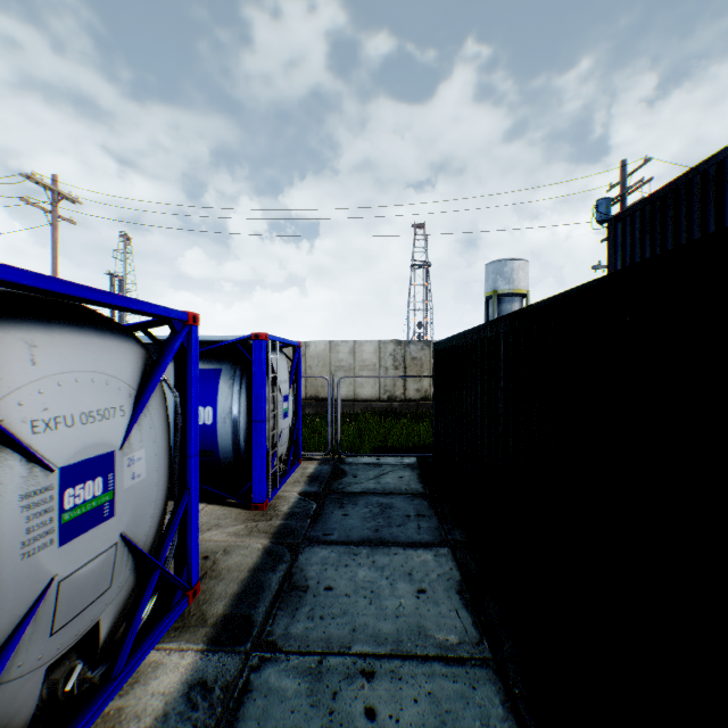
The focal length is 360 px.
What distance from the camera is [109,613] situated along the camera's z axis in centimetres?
283

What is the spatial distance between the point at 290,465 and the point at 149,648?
5.41m

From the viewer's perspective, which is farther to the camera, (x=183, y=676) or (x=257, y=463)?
(x=257, y=463)

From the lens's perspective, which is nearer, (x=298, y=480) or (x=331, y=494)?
(x=331, y=494)

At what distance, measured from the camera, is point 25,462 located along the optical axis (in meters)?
2.06

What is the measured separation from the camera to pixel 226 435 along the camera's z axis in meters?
6.23

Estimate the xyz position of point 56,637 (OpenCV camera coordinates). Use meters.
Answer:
(-1.94, 1.72, 2.29)

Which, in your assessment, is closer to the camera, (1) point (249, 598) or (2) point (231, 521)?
(1) point (249, 598)

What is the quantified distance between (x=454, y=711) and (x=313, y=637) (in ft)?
4.29

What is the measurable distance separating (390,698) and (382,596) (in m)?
1.19

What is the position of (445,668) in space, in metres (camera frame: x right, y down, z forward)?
(0.66, 2.48, 2.97)

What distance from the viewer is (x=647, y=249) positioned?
759cm

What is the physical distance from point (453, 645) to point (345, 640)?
3.14 ft

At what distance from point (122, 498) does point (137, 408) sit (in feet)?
2.29

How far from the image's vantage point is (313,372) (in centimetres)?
1792

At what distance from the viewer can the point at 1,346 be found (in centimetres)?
205

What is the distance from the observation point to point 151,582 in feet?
10.5

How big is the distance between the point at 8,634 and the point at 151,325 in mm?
2644

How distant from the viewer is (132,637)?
2.95 metres

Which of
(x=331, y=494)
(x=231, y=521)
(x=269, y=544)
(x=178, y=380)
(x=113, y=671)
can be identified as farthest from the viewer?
(x=331, y=494)

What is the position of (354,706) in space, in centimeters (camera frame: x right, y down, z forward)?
(-7, 248, 263)

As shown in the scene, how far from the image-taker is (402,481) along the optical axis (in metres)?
7.67

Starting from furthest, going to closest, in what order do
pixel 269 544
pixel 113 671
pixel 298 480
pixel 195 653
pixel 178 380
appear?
pixel 298 480 > pixel 269 544 > pixel 178 380 > pixel 195 653 > pixel 113 671
